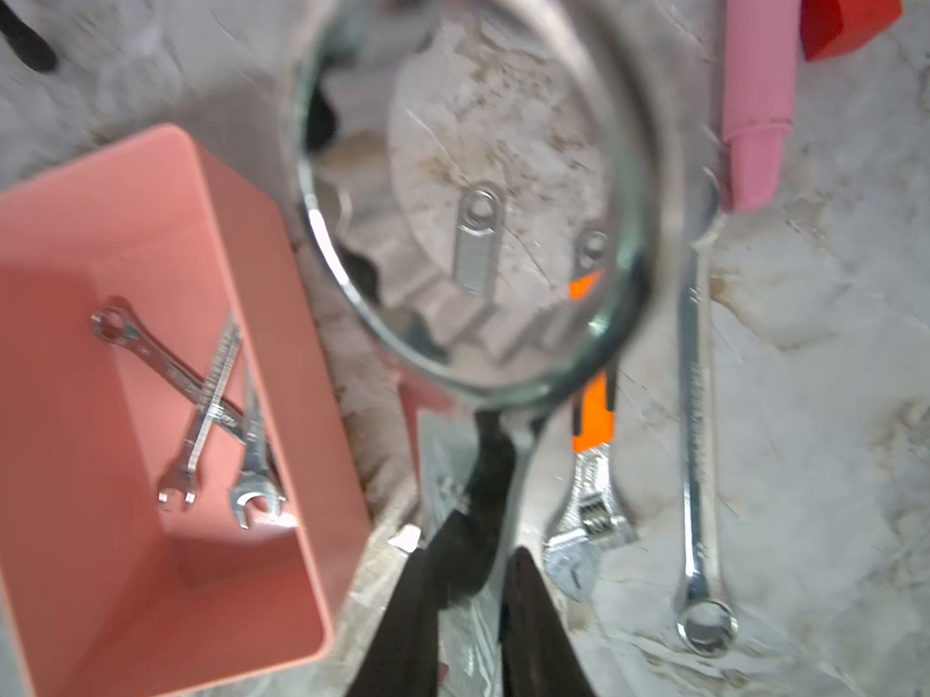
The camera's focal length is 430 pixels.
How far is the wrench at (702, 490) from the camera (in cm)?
23.8
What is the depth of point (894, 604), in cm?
24.6
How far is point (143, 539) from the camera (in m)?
0.269
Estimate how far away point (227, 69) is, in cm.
27.5
